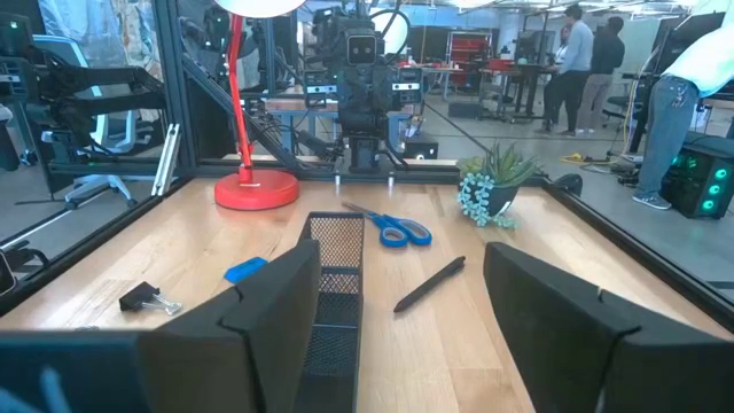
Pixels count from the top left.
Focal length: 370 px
Would turning the camera right reduce the error in centring the black binder clip?

No

Would nudging the camera rightward bring the black binder clip closer to the middle of the view?

No

